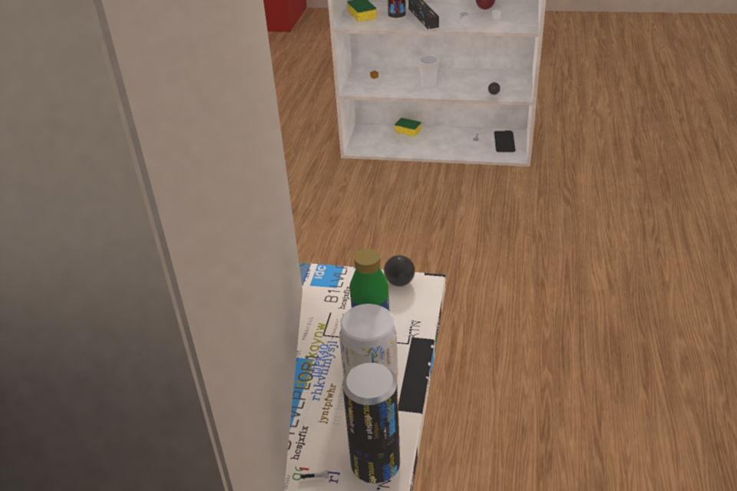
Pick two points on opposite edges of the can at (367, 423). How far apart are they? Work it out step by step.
True span: about 5.1 cm
Opposite edges: (346, 424), (398, 422)
Span in the image = sqrt((398 - 346)^2 + (424 - 422)^2) = 52 px
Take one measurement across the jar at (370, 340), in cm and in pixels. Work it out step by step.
True span: about 6.3 cm
Opposite edges: (340, 342), (396, 340)
Span in the image = sqrt((396 - 340)^2 + (342 - 340)^2) = 56 px
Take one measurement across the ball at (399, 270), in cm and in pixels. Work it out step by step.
True span: about 4.1 cm
Opposite edges: (388, 259), (410, 281)
Span in the image = sqrt((410 - 388)^2 + (281 - 259)^2) = 31 px
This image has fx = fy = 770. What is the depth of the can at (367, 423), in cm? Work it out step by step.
Depth = focal length * true span / span in the image = 770 * 5.1 / 52 = 75.5 cm
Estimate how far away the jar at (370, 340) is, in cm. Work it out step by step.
Depth = focal length * true span / span in the image = 770 * 6.3 / 56 = 86.6 cm
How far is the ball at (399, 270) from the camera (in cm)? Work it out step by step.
Depth = focal length * true span / span in the image = 770 * 4.1 / 31 = 101.8 cm
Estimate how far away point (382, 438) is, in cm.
75.4
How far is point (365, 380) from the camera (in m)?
0.738
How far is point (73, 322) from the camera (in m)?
0.442
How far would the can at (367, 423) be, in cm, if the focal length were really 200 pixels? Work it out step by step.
Depth = focal length * true span / span in the image = 200 * 5.1 / 52 = 19.6 cm
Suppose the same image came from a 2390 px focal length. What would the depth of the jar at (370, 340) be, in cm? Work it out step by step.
Depth = focal length * true span / span in the image = 2390 * 6.3 / 56 = 268.9 cm
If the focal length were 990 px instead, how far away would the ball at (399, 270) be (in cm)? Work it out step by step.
Depth = focal length * true span / span in the image = 990 * 4.1 / 31 = 130.9 cm
